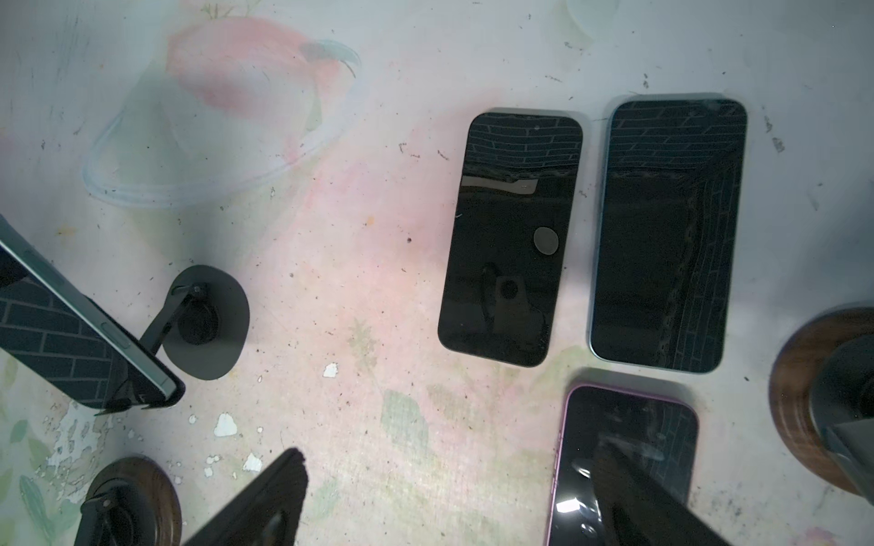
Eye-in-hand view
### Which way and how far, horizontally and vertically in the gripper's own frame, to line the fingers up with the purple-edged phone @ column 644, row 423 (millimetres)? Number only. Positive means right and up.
(118, -60)

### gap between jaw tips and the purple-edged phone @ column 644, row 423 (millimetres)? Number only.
147

